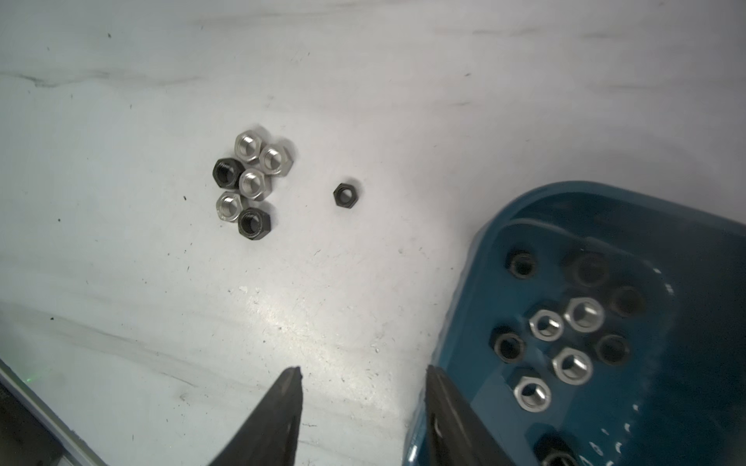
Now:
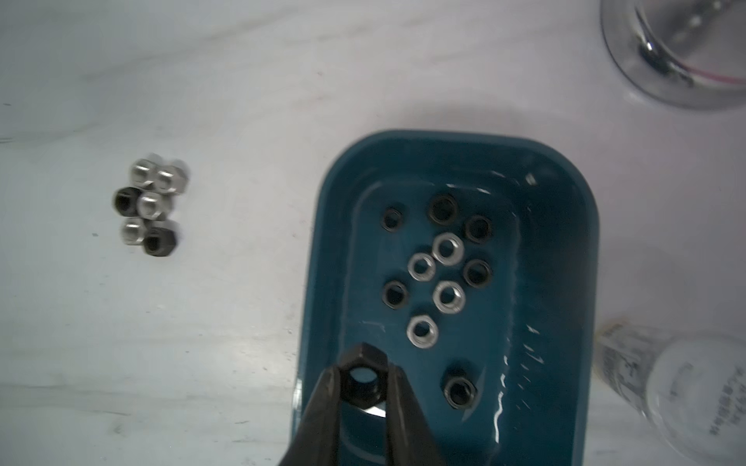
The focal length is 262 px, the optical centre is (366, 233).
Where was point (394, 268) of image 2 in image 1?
[510, 317]
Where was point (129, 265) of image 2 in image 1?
[218, 239]
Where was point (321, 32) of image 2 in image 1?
[478, 23]
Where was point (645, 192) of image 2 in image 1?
out of view
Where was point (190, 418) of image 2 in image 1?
[257, 408]
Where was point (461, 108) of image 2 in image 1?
[633, 153]
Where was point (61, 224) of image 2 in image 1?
[153, 178]
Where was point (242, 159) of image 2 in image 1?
[357, 153]
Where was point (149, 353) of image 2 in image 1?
[225, 333]
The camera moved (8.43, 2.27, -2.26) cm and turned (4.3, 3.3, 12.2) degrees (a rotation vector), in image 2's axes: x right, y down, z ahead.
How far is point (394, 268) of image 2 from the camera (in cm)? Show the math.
Match in image 1: (510, 317)
Lens distortion: small
With the camera's turn undone = (510, 317) rotated by (-4.3, -3.3, -12.2) degrees = (510, 305)
Shift in x = 510 − 394 = 116 px
Pixels from centre = 510 − 366 = 144 px
Depth = (focal length × move right − pixels from centre × move ahead) ÷ shift = (262 × 8.43 − 144 × (-2.26)) ÷ 116 = (2208.66 − (-325.44)) ÷ 116 = 2534.1 ÷ 116 = 21.8 cm
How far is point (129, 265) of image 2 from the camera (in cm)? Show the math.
Match in image 1: (218, 239)
Lens distortion: small
With the camera's turn undone = (218, 239) rotated by (-4.3, -3.3, -12.2) degrees = (203, 293)
Shift in x = 203 − 129 = 74 px
Pixels from centre = 203 − 366 = -163 px
Depth = (focal length × move right − pixels from centre × move ahead) ÷ shift = (262 × 8.43 − (-163) × (-2.26)) ÷ 74 = (2208.66 − 368.38) ÷ 74 = 1840.28 ÷ 74 = 24.9 cm
